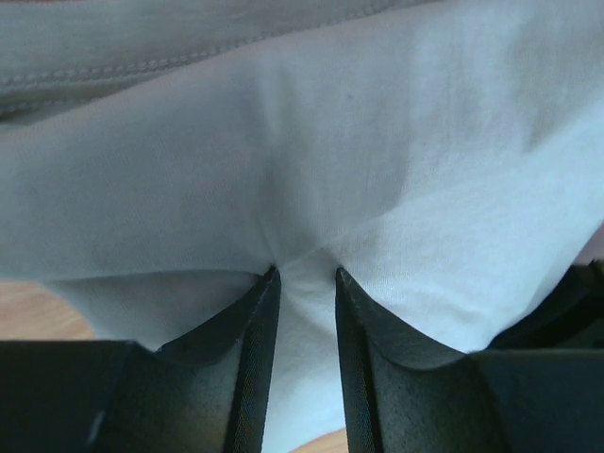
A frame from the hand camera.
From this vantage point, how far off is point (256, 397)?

It's 3.4in away.

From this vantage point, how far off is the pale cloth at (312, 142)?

It's 4.6in away.

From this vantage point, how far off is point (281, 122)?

It's 4.4in away.

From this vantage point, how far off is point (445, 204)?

It's 5.8in away.

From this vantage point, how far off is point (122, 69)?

It's 3.8in away.

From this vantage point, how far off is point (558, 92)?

It's 5.3in away.

